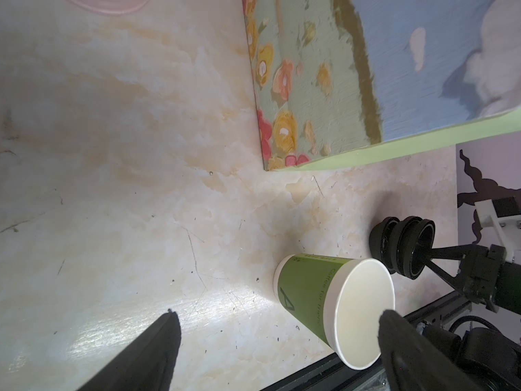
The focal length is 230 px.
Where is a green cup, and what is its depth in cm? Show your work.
Position in the image: (336, 294)
Edges: (310, 330), (375, 259)
Apparent span = √((375 - 310)² + (330 - 259)²) = 96 px
Real span ≈ 8.5 cm
Distance from the camera = focal length · real span / apparent span = 230 · 8.5 / 96 = 20.4 cm
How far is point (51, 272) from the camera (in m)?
0.170
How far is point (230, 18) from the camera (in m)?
0.257
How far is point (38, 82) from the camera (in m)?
0.168
